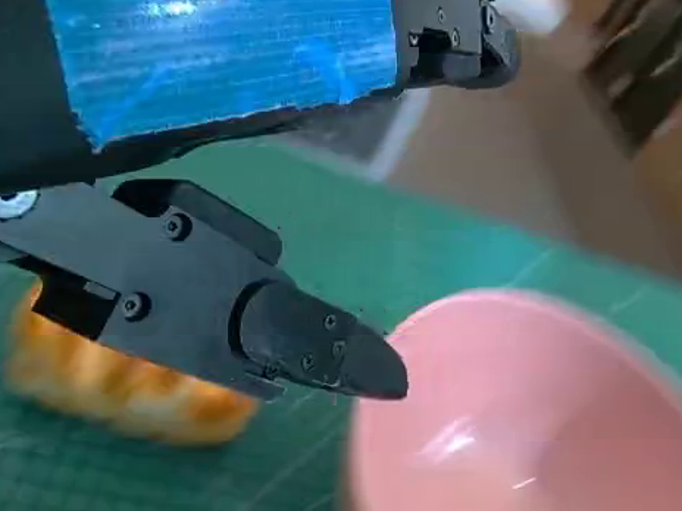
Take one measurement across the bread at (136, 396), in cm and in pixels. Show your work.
Actual size ≈ 10.1 cm
Endpoints: (11, 329), (223, 442)
Size in the image = √((223 - 11)² + (442 - 329)²) = 240 px
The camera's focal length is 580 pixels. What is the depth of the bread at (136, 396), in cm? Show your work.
Depth = focal length × actual size / size in the image = 580 × 10.1 / 240 = 24.4 cm
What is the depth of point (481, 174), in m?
2.048
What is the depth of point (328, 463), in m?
0.288
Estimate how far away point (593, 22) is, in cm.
378.4
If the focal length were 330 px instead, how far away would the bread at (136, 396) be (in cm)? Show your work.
Depth = focal length × actual size / size in the image = 330 × 10.1 / 240 = 13.9 cm
